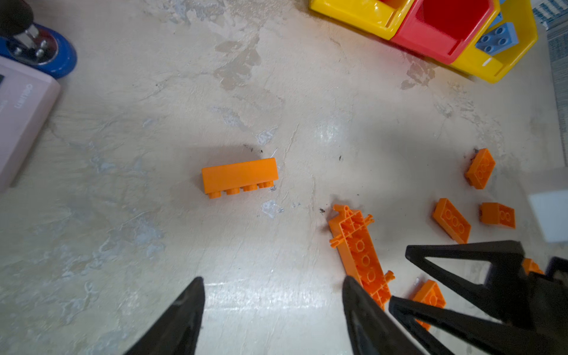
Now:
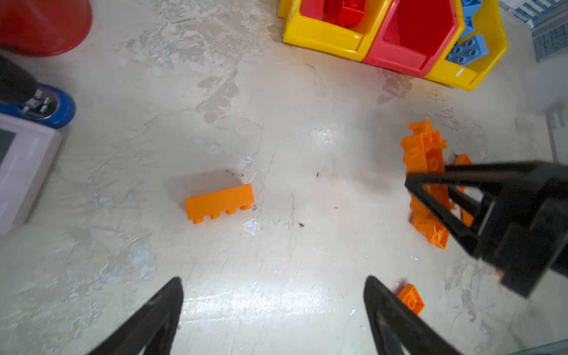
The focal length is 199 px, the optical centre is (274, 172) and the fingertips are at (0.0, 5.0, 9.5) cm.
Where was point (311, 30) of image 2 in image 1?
[341, 0]
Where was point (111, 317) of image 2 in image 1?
[111, 301]
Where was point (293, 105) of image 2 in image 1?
[317, 81]
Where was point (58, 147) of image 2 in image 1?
[55, 101]
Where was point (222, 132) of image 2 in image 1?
[241, 102]
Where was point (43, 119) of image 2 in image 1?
[38, 65]
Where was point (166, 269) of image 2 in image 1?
[175, 249]
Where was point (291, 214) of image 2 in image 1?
[311, 197]
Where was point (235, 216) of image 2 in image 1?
[253, 195]
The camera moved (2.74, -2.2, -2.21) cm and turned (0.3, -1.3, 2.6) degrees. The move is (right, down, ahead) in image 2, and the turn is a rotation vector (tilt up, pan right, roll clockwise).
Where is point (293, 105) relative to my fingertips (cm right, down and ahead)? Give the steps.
Match in image 1: (317, 81)
Lens distortion: small
With the camera's turn undone = (317, 81) rotated by (-0.3, 1.3, -2.6) degrees = (317, 80)
Shift in y = 80 - 105 = -25 px
Pixels from centre = 80 - 172 = -92 px
Depth = (focal length * move down - pixels from centre * move ahead) / shift = (199 * (-2.2) - (-92) * (-2.21)) / (-25) = (-437.8 - 203.32) / (-25) = -641.12 / (-25) = 25.6 cm
Right of the camera: about 2.5 cm
Down from the camera: about -8.1 cm
Offset = (right, down, depth) - fingertips = (2.5, -8.1, 25.6) - (0.0, 5.0, 9.5) = (2.5, -13.1, 16.1) cm
Would the fingertips close on that exact spot? no
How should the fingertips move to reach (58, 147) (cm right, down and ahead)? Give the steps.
Match in image 1: (55, 101)
Lens distortion: small
With the camera's turn undone = (55, 101) rotated by (-0.3, 1.3, -2.6) degrees = (62, 114)
Shift in y = 114 - 147 = -33 px
Pixels from centre = 114 - 172 = -58 px
Depth = (focal length * move down - pixels from centre * move ahead) / shift = (199 * (-2.2) - (-58) * (-2.21)) / (-33) = (-437.8 - 128.18) / (-33) = -565.98 / (-33) = 17.2 cm
Right of the camera: about -18.8 cm
Down from the camera: about -2.0 cm
Offset = (right, down, depth) - fingertips = (-18.8, -2.0, 17.2) - (0.0, 5.0, 9.5) = (-18.8, -7.0, 7.7) cm
Would the fingertips close on that exact spot? no
